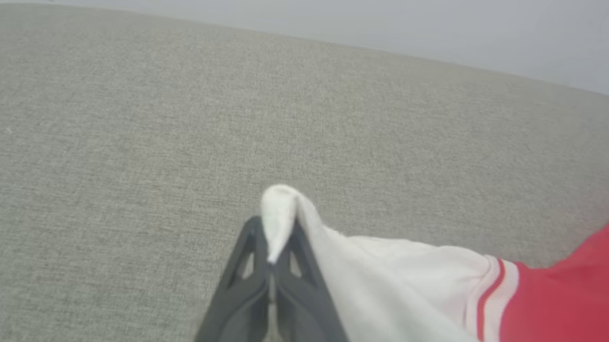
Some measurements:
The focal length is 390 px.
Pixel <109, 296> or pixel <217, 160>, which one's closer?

Pixel <109, 296>, by the look of it.

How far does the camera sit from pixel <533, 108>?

I'd estimate 36.0 cm.

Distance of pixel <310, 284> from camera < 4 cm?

no

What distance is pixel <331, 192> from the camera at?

It's about 22.8 cm away.

